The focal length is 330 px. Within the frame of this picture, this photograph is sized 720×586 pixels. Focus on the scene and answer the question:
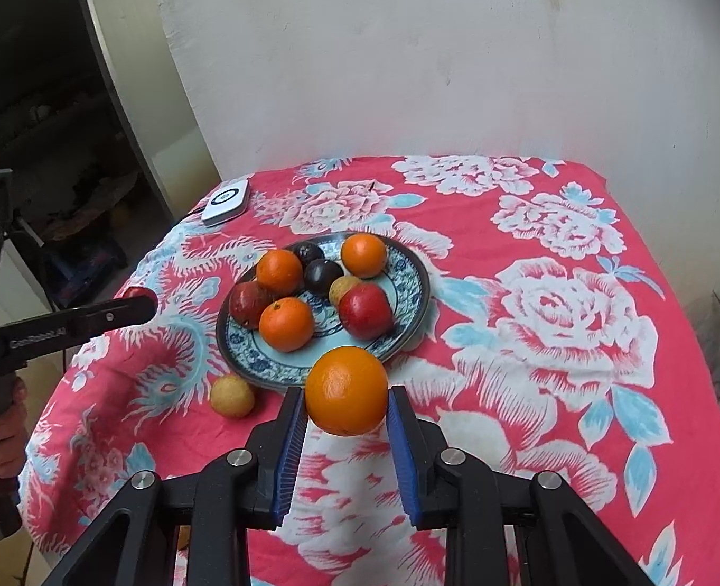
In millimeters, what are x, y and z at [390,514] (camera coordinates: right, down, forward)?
(15, 98, 120)

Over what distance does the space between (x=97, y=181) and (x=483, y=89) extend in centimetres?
339.2

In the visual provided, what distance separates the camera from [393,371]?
0.177 meters

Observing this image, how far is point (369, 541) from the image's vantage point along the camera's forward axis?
0.112m

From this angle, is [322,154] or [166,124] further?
[166,124]

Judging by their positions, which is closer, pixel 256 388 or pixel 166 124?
pixel 256 388

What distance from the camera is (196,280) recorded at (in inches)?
11.54

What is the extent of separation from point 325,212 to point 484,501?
304mm

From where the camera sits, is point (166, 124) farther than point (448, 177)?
Yes

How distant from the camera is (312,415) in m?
0.112

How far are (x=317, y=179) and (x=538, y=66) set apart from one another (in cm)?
32.1

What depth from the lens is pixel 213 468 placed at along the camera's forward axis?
6.7 cm

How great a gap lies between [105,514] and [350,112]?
44.4cm

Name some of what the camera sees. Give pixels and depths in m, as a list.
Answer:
- plate (413,294): 0.205 m
- small yellow fruit (232,396): 0.161 m

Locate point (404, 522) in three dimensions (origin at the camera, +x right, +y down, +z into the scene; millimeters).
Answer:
(21, 100, 116)

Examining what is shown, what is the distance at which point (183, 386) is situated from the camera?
0.644ft

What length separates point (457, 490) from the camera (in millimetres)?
67

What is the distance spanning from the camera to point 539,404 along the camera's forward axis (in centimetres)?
14.2
